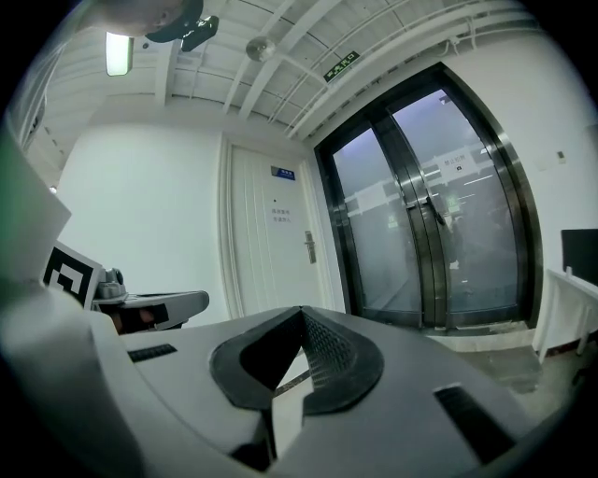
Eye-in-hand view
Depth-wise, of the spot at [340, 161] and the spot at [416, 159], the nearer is the spot at [416, 159].
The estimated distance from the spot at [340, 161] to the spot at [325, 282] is 144cm.
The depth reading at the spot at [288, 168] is 145cm.
